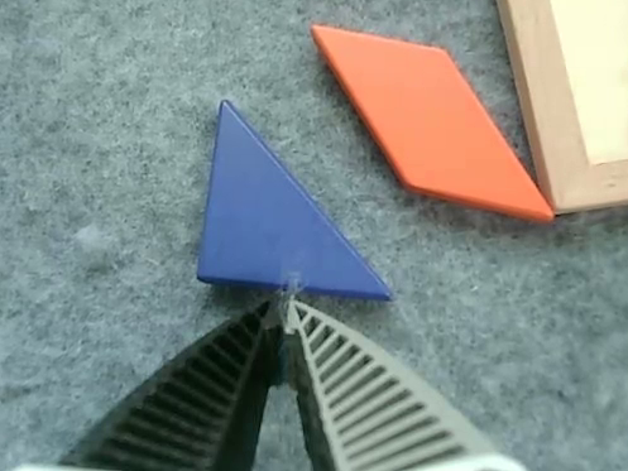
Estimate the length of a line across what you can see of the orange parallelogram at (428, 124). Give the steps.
True span ≈ 2.5 cm
Edges: (385, 154), (474, 94)
Span in the image = √((474 - 385)² + (154 - 94)²) = 107 px
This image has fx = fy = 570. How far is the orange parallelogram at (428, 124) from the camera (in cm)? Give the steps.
Depth = focal length · true span / span in the image = 570 · 2.5 / 107 = 13.3 cm
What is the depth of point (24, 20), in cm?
16.1
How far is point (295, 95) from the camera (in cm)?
14.9
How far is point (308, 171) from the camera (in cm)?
14.5
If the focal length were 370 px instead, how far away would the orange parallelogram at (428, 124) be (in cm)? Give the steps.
Depth = focal length · true span / span in the image = 370 · 2.5 / 107 = 8.6 cm
